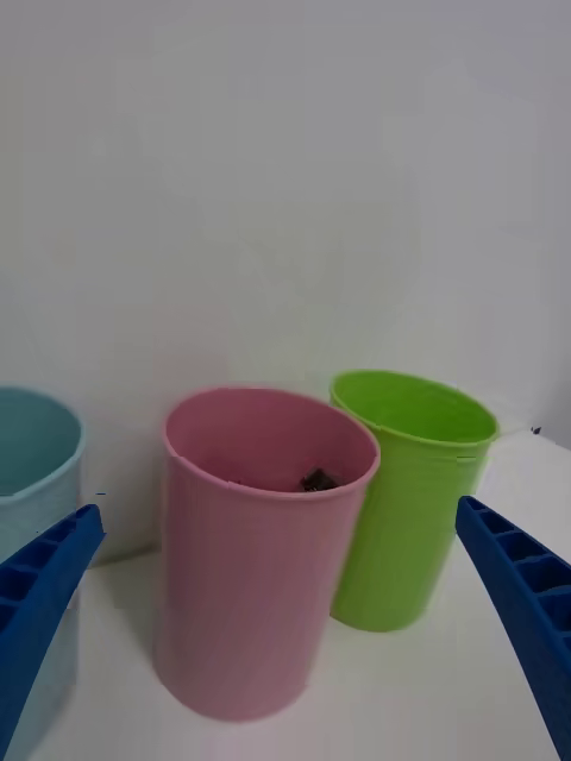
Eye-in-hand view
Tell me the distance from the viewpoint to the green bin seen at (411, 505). Roughly 40.7 centimeters from the viewpoint.
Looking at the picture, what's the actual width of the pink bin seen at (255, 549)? I'd say 13.5 centimeters.
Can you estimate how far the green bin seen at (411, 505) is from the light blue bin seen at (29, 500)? 29.7 centimeters or so.
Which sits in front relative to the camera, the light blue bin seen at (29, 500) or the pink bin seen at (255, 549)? It's the light blue bin.
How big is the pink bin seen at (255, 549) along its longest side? I'd guess 26.5 centimeters.
